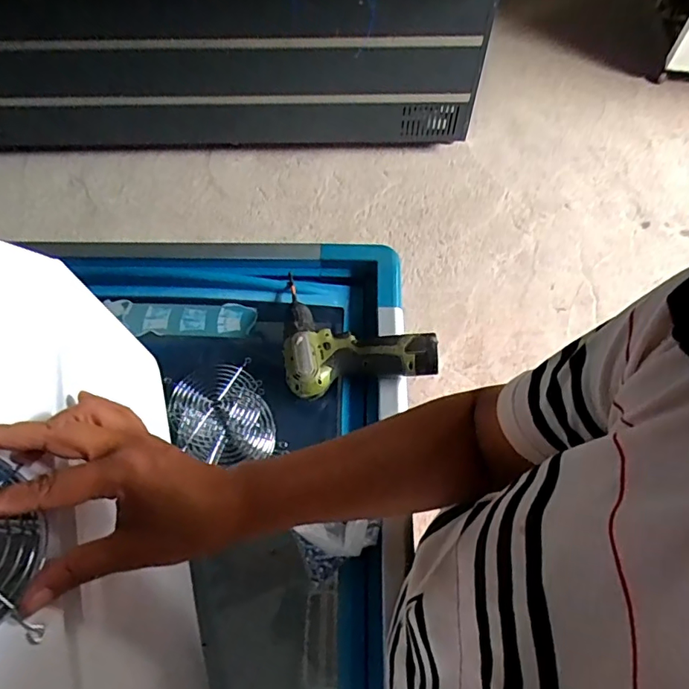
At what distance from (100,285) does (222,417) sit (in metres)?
0.270

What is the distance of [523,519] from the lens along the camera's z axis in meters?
0.268

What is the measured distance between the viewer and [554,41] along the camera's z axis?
7.269 ft

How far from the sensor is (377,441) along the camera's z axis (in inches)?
14.97

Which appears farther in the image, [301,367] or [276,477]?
[301,367]

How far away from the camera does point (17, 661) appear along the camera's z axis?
0.267 meters

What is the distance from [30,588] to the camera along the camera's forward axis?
27.6cm

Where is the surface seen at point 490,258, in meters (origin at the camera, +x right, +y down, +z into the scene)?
(0.524, -0.308, 1.816)

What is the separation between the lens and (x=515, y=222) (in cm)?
188.0

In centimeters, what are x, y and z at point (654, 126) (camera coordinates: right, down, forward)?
(125.0, -87.8, 204.4)

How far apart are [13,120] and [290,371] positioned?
1837 millimetres

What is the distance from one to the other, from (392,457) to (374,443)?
0.66 inches

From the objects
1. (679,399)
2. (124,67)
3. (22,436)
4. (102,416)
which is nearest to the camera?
(679,399)

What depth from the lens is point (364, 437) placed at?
385 mm

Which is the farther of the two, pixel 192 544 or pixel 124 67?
pixel 124 67

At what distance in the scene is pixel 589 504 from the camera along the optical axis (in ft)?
0.777

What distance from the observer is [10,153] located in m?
1.927

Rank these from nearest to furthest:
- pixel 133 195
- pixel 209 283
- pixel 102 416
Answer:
pixel 102 416 → pixel 209 283 → pixel 133 195

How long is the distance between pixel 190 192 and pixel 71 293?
5.509 feet

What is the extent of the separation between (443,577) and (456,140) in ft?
6.392

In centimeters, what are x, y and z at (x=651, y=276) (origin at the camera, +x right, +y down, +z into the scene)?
(104.4, -23.2, 172.4)

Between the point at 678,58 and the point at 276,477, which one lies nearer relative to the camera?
the point at 276,477

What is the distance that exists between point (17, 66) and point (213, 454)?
5.095 feet
